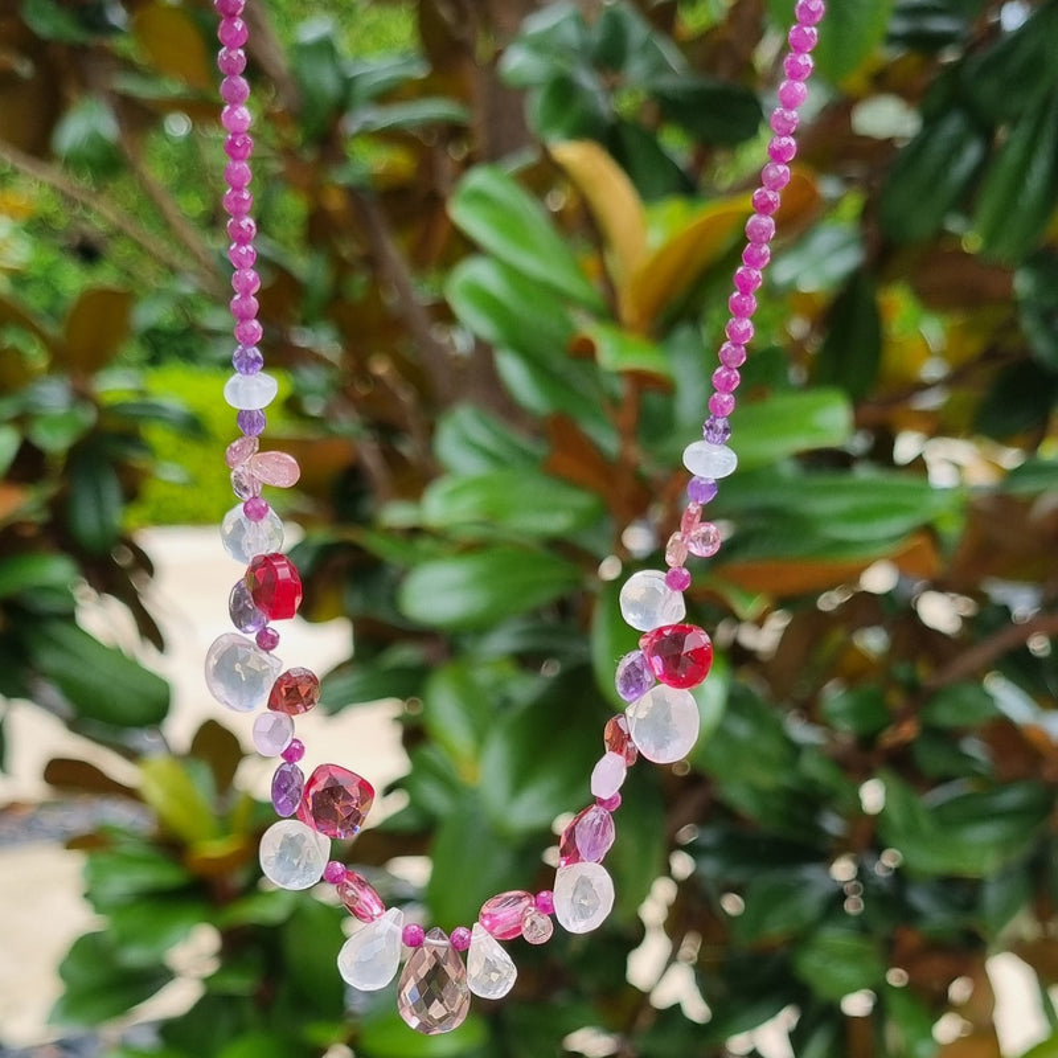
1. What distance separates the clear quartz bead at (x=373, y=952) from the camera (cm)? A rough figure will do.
The clear quartz bead at (x=373, y=952) sits about 25 cm away.
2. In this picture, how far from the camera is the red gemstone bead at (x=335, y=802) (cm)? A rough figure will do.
Looks like 26 cm.
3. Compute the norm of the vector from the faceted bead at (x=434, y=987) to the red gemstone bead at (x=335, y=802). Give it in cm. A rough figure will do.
I get 3 cm.
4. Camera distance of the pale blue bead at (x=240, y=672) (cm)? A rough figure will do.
Its depth is about 26 cm.
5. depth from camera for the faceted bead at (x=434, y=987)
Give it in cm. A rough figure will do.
25 cm.
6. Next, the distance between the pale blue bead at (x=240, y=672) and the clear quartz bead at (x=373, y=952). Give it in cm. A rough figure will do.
That's roughly 5 cm.
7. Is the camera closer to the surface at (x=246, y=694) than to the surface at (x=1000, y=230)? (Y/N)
Y
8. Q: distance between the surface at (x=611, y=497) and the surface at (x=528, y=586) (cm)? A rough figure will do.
I'd say 3 cm.
